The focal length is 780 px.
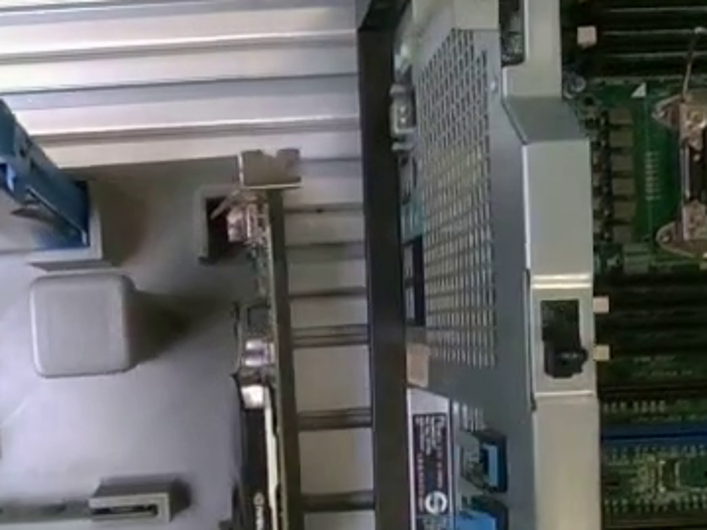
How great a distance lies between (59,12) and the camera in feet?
1.198

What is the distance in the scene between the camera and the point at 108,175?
1.159 feet

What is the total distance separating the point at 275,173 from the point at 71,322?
0.077 metres

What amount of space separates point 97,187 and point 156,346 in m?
0.077

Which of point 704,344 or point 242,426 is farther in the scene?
point 704,344

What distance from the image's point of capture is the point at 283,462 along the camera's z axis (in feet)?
0.912

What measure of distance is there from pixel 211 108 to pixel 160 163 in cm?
3.7

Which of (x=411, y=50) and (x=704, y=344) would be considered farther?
(x=704, y=344)

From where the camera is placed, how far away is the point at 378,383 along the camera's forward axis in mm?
350

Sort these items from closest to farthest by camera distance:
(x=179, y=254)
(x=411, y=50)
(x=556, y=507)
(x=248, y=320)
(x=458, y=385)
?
(x=556, y=507)
(x=458, y=385)
(x=248, y=320)
(x=411, y=50)
(x=179, y=254)

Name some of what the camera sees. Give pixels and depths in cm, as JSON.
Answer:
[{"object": "grey moulded holder", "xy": [167, 379], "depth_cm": 34.5}]

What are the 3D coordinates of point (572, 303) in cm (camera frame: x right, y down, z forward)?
(5.5, 1.0, 20.4)

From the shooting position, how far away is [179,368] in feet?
1.136

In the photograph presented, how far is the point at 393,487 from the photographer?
34.7 cm

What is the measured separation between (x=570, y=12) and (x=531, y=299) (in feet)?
0.677

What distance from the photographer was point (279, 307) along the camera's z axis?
0.282 metres

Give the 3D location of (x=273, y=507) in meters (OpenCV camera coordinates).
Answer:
(-0.029, 0.089, 0.277)

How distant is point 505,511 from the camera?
0.215m
